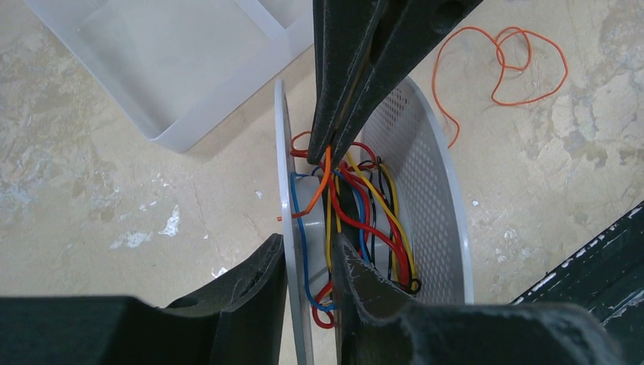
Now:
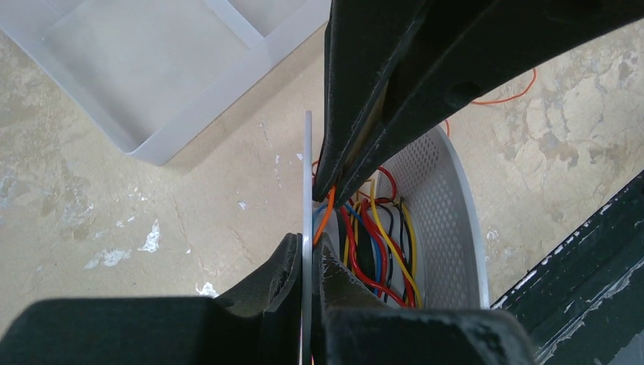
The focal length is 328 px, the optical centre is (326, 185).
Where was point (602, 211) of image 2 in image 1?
[631, 215]
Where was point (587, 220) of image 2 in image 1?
[613, 224]
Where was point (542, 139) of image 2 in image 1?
[568, 138]
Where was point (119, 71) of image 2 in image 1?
[146, 61]
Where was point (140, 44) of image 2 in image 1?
[166, 35]
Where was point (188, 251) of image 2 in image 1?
[206, 236]
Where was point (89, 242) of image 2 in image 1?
[114, 223]
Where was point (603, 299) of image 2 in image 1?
[627, 307]
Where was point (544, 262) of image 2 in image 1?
[565, 265]
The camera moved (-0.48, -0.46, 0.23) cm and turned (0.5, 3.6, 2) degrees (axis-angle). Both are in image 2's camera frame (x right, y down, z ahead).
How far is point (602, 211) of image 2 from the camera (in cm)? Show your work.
Same point in image 1: (631, 215)
Lens distortion: small
Corrected for the turn = (631, 215) rotated by (-0.5, -3.6, -2) degrees = (596, 206)
Parallax in x = 596 - 602 = -6 px, too small to triangulate
Estimated depth ≈ 33.8 cm
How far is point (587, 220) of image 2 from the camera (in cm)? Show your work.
Same point in image 1: (613, 224)
Lens distortion: small
Corrected for the turn = (613, 224) rotated by (-0.5, -3.6, -2) degrees = (580, 216)
Parallax in x = 580 - 587 = -7 px, too small to triangulate
Estimated depth ≈ 33.6 cm
